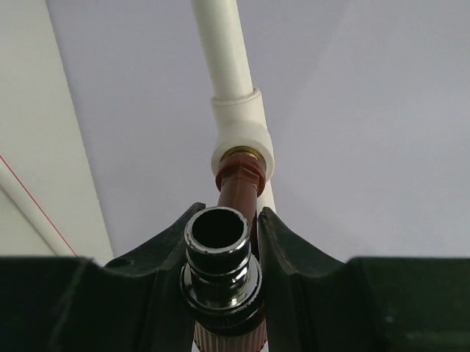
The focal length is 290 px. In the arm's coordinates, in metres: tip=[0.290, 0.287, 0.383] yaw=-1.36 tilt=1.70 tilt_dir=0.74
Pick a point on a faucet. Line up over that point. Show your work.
Faucet: pixel (240, 193)
Spot straight below the gripper: (230, 210)
Offset right in the image: about -0.013 m (measured parallel to the ground, though from here the point appears right of the landing spot)
Offset up in the image: about -0.012 m (measured parallel to the ground, though from here the point appears above the landing spot)
Image right, in the arm's axes = (cos(yaw), sin(yaw)) = (cos(-1.36), sin(-1.36)) = (0.209, -0.978)
Image up, in the arm's axes = (-sin(yaw), cos(yaw)) = (0.978, 0.209)
Move = offset right * image right + offset up * image up = -0.013 * (0.209, -0.978) + (-0.012) * (0.978, 0.209) = (-0.014, 0.010) m
Target = tip + move = (0.290, 0.287) + (-0.014, 0.010) = (0.276, 0.297) m
Length of the move = sqrt((-0.014)^2 + 0.010^2) = 0.017 m
Lined up already (within 0.02 m)? 0.017 < 0.02, so yes
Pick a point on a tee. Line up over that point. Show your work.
Tee: pixel (241, 132)
Spot straight below the gripper: (230, 210)
Offset right in the image: about -0.033 m (measured parallel to the ground, though from here the point appears right of the landing spot)
Offset up in the image: about 0.028 m
Image right, in the arm's axes = (cos(yaw), sin(yaw)) = (cos(-1.36), sin(-1.36)) = (0.209, -0.978)
Image up, in the arm's axes = (-sin(yaw), cos(yaw)) = (0.978, 0.209)
Move = offset right * image right + offset up * image up = -0.033 * (0.209, -0.978) + 0.028 * (0.978, 0.209) = (0.020, 0.038) m
Target = tip + move = (0.290, 0.287) + (0.020, 0.038) = (0.310, 0.325) m
Length of the move = sqrt(0.020^2 + 0.038^2) = 0.043 m
Lined up already (within 0.02 m)? 0.043 >= 0.02, so no
